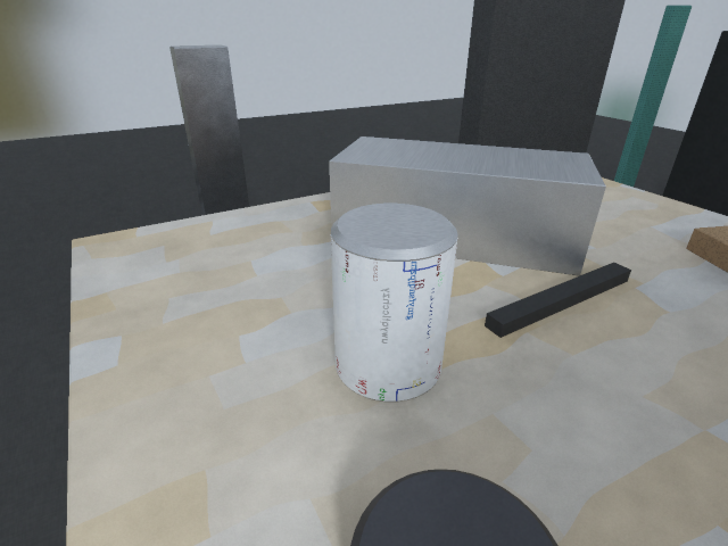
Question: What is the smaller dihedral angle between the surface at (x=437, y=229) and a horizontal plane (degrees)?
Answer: 0

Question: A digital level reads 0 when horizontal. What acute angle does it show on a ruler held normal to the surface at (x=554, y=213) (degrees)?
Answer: 0

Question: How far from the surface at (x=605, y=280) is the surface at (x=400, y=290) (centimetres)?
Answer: 24.9

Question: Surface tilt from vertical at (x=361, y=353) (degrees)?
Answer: 0

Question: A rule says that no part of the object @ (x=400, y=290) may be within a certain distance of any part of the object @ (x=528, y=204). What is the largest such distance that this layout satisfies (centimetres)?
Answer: 13.9

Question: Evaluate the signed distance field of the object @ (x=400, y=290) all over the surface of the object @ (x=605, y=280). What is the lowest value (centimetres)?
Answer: 5.6

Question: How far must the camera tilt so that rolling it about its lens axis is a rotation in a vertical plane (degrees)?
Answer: 30

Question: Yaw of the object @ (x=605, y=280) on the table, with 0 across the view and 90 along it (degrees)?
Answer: 31

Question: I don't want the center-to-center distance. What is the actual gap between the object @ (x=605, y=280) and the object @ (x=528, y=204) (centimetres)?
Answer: 1.1

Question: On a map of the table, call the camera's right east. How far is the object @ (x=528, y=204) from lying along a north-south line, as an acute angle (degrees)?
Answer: 73

